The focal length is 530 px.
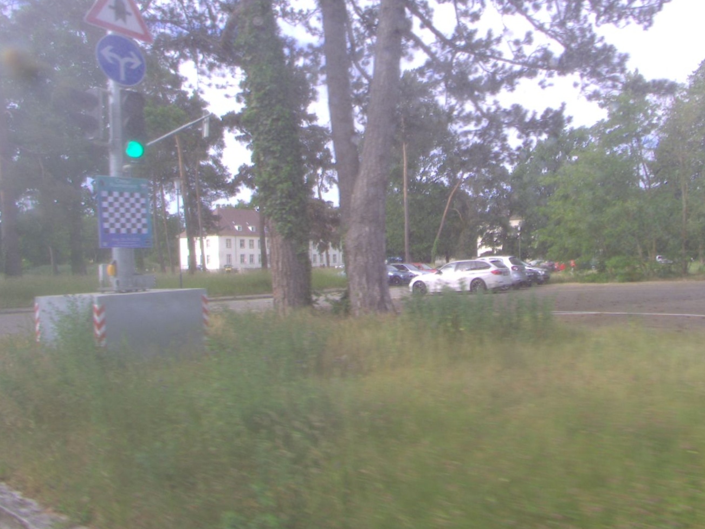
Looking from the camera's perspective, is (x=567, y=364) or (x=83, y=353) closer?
(x=83, y=353)

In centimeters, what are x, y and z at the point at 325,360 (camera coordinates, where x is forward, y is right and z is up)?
(646, -32, -111)

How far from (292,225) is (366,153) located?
1.88 metres

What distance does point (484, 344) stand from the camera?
21.7 ft

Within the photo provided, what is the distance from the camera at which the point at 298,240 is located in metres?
9.66

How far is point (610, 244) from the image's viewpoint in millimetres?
26945

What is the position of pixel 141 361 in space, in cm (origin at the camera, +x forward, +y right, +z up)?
(565, -211, -94)

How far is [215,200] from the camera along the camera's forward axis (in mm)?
78814

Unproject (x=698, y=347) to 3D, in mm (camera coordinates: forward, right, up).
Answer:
(5445, 3797, -875)

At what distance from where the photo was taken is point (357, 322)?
8.56 m

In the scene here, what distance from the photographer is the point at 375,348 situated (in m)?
6.61

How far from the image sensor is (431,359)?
5.72 meters

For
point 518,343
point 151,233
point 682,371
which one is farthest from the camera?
point 151,233

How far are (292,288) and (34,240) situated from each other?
30.1 m

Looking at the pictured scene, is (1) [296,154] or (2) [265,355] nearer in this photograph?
(2) [265,355]

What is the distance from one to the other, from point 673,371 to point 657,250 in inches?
966

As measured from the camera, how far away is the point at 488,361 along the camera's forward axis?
5775 millimetres

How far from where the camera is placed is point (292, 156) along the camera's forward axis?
960cm

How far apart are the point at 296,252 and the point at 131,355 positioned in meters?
4.45

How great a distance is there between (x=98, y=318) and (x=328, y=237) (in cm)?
3083

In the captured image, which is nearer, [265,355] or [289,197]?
[265,355]

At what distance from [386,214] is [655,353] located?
5505 millimetres

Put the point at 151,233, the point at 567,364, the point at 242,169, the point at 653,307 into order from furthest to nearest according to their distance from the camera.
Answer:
1. the point at 242,169
2. the point at 653,307
3. the point at 151,233
4. the point at 567,364
